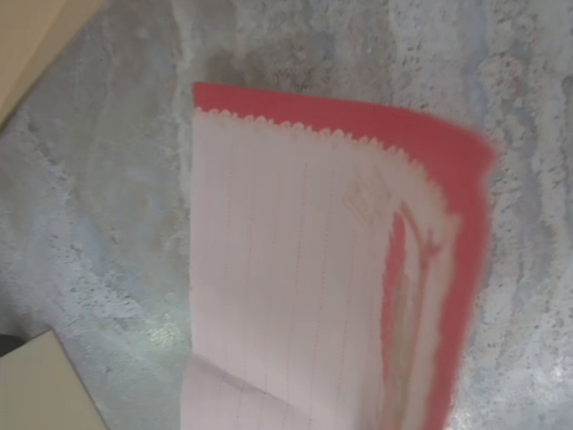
How distant is pixel 532,77 from pixel 547,58? I need it in centimeters. Tell me briefly. -> The straight-line distance between pixel 547,58 and pixel 532,77 is 0.6 cm.
What's the distance from my viewpoint to the letter paper at 289,261? I need it in centimeters. Answer in a sentence. -> Seen from the camera, the letter paper at 289,261 lies at a depth of 12.3 cm.
For this image, determine the depth of pixel 219,20. I need it in centimeters. Tell me briefly. -> The picture puts pixel 219,20 at a depth of 12.3 cm.
Could you estimate how far pixel 101,231 is from the camera? I need it in centimeters. Answer in a sentence. -> Relative to the camera, pixel 101,231 sits at a depth of 15.2 cm.
What's the depth of pixel 547,58 in this frame? I need it in centimeters. Tell me briefly. -> The camera is separated from pixel 547,58 by 8.9 cm.
How much distance separates the camera from pixel 552,11? I need it in centimeters. Tell me briefly. -> From the lens, pixel 552,11 is about 8.7 cm away.
